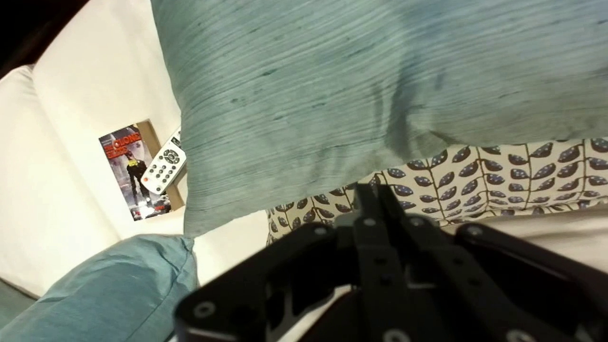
- the white remote control observed depth: 61.4 cm
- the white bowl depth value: can't see any white bowl
- depth to the spot at column 5, row 113: 78.6 cm
- book (x, y): column 124, row 166
